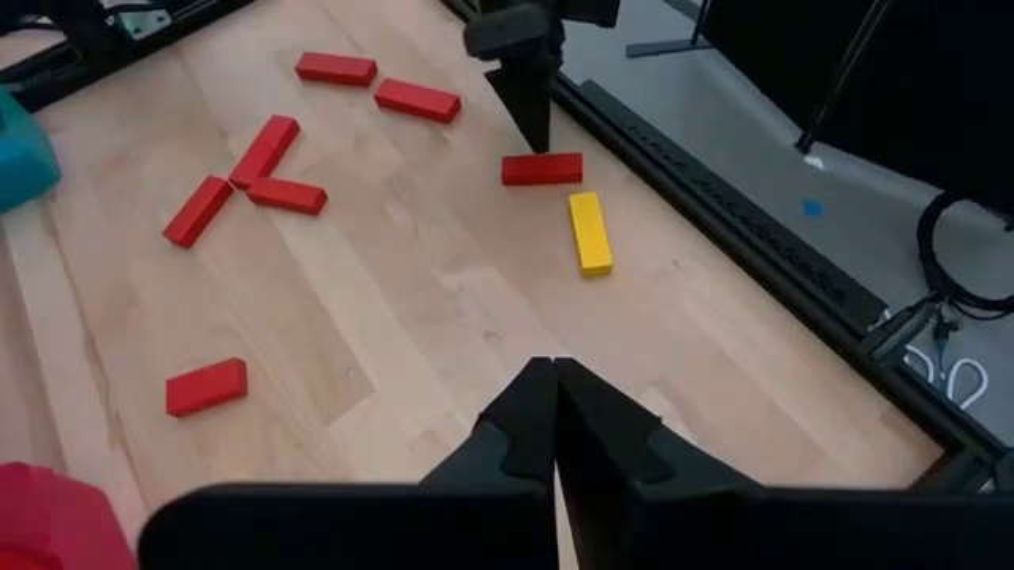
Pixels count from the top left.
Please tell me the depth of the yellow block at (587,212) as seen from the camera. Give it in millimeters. approx. 455mm
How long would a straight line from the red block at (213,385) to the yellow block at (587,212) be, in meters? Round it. approx. 0.35m
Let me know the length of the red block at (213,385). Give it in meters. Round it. approx. 0.07m
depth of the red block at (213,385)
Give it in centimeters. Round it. approx. 42cm
